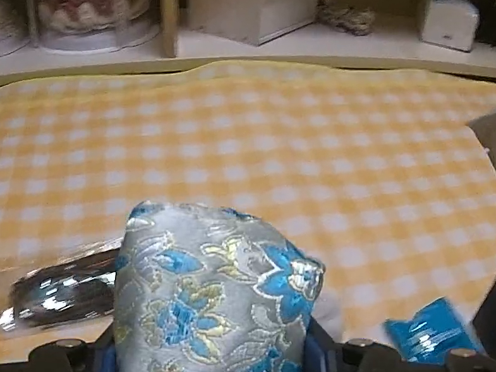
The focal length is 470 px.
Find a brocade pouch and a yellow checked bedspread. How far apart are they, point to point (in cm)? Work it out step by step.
Brocade pouch: at (213, 321), depth ≈ 11.1 cm
Yellow checked bedspread: at (153, 156), depth ≈ 48.0 cm
Gap in the image plane ≈ 10.4 cm
Depth gap = 48.0 - 11.1 = 36.9 cm
Distance = √(gap in the image plane² + depth gap²) = √(10.4² + 36.9²) = 38.3 cm
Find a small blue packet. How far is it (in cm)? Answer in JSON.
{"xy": [431, 330], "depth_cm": 33.5}
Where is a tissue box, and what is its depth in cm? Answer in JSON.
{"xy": [447, 18], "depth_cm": 65.9}
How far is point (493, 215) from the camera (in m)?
0.43
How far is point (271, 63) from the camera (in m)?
0.61
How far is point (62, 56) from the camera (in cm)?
61.6
